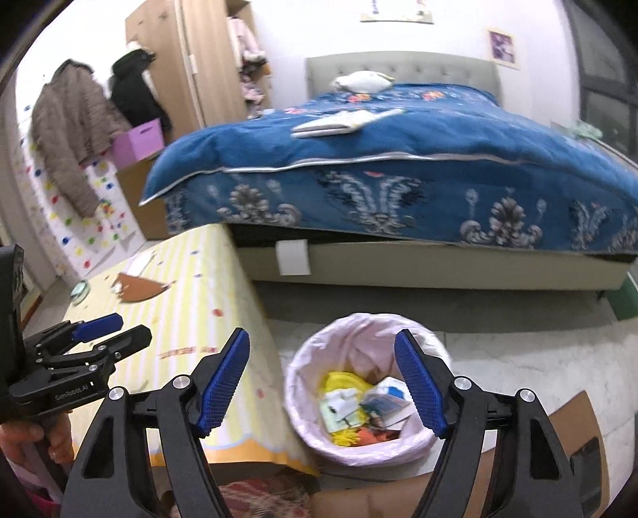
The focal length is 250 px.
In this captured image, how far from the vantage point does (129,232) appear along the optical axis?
1.363 metres

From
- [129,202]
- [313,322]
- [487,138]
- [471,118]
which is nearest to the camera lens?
[487,138]

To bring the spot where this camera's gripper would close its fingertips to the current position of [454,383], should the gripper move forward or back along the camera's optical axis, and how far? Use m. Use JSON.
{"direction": "back", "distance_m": 0.058}

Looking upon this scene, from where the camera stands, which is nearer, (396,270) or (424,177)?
(424,177)

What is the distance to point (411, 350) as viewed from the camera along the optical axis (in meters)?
0.096

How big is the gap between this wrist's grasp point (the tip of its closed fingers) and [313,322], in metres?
0.679

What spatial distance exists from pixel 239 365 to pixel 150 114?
185.7cm

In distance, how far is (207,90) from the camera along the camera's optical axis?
3.981 feet

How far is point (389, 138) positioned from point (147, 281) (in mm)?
508

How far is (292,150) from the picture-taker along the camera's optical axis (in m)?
0.447

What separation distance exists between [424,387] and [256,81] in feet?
8.967

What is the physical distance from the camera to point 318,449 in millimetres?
273

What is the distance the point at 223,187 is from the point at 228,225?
0.123 m

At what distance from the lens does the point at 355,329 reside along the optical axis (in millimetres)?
448

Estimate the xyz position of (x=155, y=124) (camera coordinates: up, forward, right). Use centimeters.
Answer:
(95.9, 111.1, -109.0)

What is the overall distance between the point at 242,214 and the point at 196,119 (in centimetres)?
122.5

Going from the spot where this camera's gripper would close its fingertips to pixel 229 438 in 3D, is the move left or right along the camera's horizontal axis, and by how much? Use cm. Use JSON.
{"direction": "left", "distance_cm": 9.0}

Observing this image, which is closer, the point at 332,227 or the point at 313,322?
the point at 332,227

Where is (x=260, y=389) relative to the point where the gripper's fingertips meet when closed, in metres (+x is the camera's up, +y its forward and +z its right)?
(-0.117, 0.158, -0.082)

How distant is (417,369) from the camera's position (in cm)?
8.8

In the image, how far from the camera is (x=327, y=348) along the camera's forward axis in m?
0.437

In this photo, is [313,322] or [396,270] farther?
[313,322]

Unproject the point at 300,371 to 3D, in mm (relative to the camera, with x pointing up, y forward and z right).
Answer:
(-170, 391, -37)

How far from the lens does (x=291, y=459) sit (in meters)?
0.242

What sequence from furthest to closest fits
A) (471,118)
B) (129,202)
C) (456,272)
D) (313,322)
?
(129,202), (313,322), (456,272), (471,118)

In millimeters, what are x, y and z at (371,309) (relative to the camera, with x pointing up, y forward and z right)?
(-128, 800, 163)

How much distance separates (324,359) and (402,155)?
0.403 m
